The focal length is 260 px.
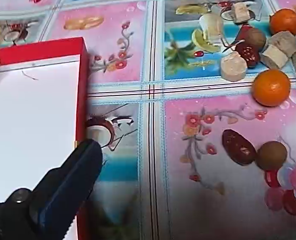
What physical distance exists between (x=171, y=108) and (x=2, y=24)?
284 millimetres

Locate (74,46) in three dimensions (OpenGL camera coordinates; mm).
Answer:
(-74, 67, -237)

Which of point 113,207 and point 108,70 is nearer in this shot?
point 113,207

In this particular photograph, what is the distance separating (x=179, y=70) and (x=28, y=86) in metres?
0.154

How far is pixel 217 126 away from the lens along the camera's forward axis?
0.198 metres

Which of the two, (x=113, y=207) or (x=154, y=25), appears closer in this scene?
(x=113, y=207)

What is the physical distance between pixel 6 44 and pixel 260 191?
327 mm

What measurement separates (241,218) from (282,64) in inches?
5.50

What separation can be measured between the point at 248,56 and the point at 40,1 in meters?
0.310

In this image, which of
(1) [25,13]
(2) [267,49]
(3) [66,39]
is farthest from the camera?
(1) [25,13]

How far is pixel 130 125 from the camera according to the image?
0.210m

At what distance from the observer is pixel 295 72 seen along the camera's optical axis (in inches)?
8.28

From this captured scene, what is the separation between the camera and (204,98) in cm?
21.3

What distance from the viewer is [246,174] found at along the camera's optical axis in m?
0.175

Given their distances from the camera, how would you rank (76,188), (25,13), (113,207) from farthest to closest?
(25,13)
(113,207)
(76,188)

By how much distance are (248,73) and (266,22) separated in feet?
0.272

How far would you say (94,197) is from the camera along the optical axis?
0.184 m

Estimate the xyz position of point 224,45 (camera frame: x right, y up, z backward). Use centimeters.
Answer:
(7.6, 7.4, -24.0)

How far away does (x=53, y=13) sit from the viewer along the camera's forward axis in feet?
1.020

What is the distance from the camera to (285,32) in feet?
0.667

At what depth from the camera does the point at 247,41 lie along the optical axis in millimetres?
222

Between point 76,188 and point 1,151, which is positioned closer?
point 76,188

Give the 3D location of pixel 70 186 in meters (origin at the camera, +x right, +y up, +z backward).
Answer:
(-0.029, -0.025, -0.090)
